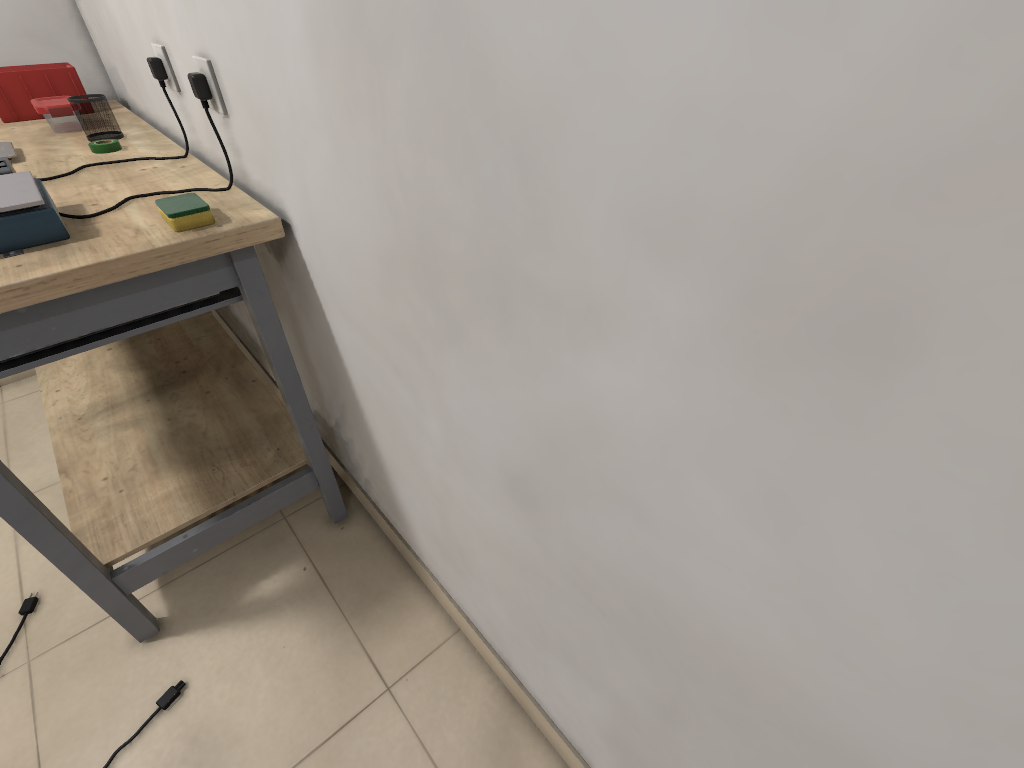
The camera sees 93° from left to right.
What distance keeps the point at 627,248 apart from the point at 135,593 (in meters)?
1.541

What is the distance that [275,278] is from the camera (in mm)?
1143

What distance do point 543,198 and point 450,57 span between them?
14.1cm

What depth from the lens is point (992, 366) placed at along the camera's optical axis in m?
0.220

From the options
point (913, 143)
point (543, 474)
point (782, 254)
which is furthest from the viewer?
point (543, 474)

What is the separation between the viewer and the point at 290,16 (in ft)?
1.852

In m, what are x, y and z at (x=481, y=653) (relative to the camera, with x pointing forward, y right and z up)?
(1.141, -0.071, -0.629)

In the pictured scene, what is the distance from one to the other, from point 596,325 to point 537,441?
0.193m

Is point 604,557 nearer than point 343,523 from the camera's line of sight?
Yes

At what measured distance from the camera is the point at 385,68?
469mm

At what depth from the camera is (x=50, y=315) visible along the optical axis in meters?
0.771

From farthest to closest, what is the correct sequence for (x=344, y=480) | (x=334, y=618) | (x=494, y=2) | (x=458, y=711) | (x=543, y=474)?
1. (x=344, y=480)
2. (x=334, y=618)
3. (x=458, y=711)
4. (x=543, y=474)
5. (x=494, y=2)

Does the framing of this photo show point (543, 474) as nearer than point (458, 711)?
Yes

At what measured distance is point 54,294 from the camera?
2.353ft

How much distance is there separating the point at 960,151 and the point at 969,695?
312 mm

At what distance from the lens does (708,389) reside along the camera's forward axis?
1.125 feet

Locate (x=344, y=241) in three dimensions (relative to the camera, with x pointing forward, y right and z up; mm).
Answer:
(730, -250, 213)

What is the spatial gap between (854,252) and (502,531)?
61.1 cm

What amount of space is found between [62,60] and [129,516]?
1.576 metres

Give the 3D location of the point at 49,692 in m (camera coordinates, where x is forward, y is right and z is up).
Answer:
(1.090, -1.031, -0.688)

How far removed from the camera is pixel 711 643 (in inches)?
18.37

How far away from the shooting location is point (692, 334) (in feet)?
1.094

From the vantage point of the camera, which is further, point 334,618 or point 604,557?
point 334,618
